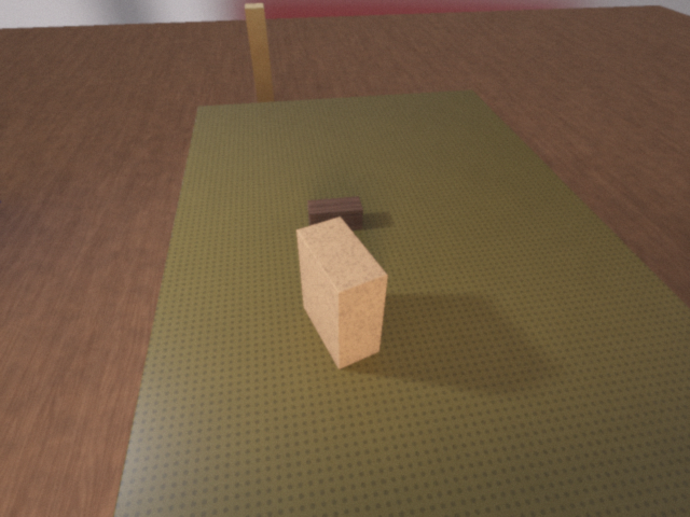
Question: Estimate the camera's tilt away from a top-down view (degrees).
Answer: 46 deg

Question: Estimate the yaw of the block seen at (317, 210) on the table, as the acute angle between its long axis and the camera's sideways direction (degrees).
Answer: 9 deg

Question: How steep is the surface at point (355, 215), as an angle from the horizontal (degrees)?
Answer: 89 deg

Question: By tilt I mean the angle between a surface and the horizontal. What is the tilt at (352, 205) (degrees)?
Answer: 2 deg

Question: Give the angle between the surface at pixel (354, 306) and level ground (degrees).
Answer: 90 deg

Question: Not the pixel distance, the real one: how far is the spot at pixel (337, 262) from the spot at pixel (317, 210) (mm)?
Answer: 270 mm

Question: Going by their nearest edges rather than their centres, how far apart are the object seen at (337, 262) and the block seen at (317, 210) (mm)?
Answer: 153 mm

